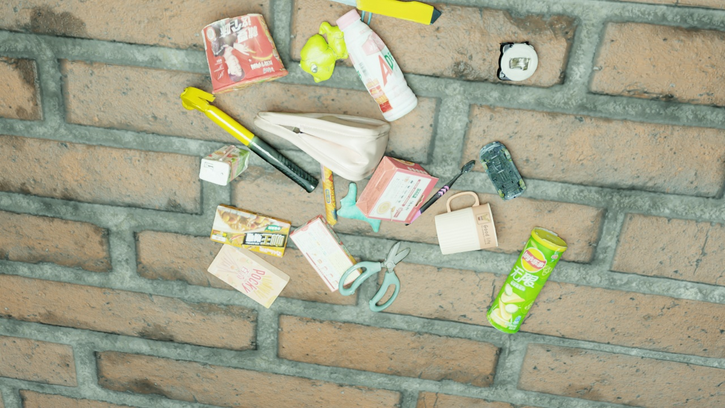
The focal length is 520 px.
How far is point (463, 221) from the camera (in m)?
0.962
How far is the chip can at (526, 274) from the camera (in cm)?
103.5
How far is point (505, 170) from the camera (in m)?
0.959
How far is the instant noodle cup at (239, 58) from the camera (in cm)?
90.1
